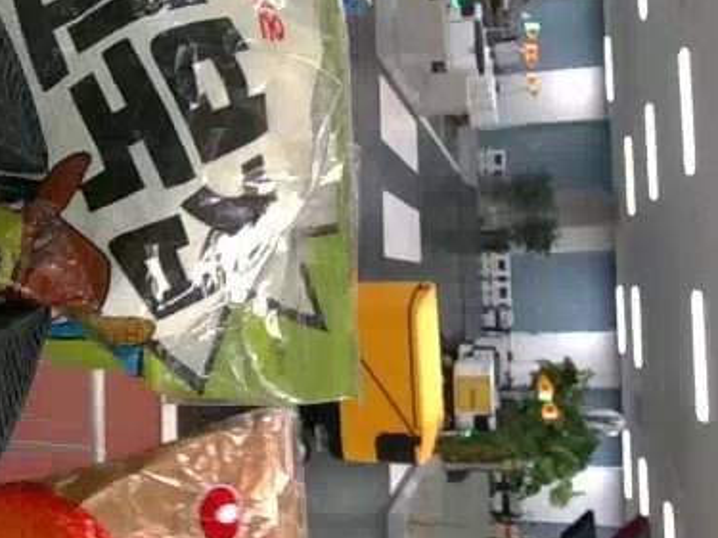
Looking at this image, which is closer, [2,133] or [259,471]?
[2,133]

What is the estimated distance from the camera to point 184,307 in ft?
0.54

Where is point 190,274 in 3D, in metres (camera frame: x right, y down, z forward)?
(-0.037, 0.001, 0.165)

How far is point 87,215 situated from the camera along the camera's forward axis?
0.16 m

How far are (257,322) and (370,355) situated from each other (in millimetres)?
2951

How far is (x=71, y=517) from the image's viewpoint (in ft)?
0.61

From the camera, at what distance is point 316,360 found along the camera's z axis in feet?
0.59

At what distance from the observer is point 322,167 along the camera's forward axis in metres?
0.18

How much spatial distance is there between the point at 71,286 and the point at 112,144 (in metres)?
0.03

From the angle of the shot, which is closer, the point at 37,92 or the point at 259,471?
the point at 37,92

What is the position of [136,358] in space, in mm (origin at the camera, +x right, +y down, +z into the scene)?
(-49, 20, 163)

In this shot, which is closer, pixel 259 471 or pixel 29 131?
pixel 29 131

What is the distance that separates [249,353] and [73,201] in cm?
5.2

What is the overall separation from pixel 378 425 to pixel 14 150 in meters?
3.04

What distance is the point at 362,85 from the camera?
5138mm

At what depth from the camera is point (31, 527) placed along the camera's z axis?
0.18m

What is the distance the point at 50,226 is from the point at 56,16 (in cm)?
5.4

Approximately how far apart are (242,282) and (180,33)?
0.06 meters

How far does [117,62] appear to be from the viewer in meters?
0.17

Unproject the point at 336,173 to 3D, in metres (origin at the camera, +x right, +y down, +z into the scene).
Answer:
(-0.006, -0.023, 0.182)

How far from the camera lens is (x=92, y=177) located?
0.533 feet
